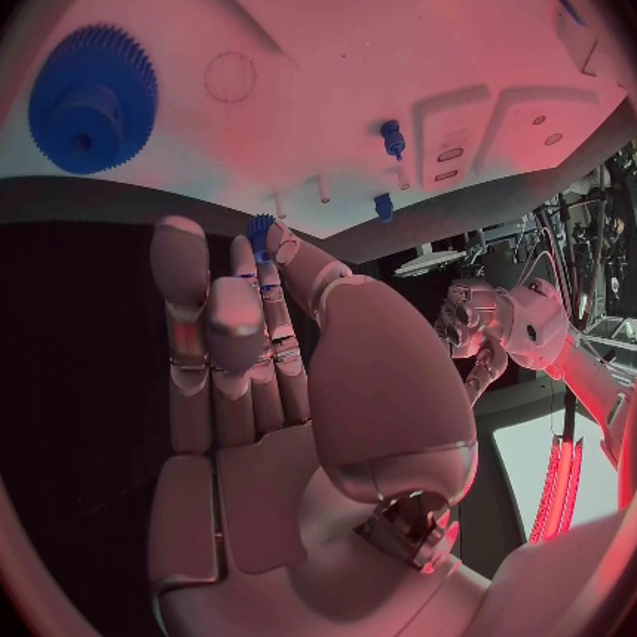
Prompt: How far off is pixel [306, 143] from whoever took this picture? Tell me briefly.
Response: Close to 114 millimetres.

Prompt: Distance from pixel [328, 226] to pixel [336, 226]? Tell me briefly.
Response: It's about 14 millimetres.

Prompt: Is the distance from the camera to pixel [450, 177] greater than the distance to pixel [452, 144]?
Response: yes

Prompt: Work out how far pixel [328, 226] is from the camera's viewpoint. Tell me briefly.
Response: Roughly 278 millimetres from the viewpoint.

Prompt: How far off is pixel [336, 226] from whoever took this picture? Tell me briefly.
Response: Roughly 285 millimetres from the viewpoint.

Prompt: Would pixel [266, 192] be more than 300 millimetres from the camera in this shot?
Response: no

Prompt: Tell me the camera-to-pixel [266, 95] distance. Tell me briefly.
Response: Its depth is about 73 millimetres.

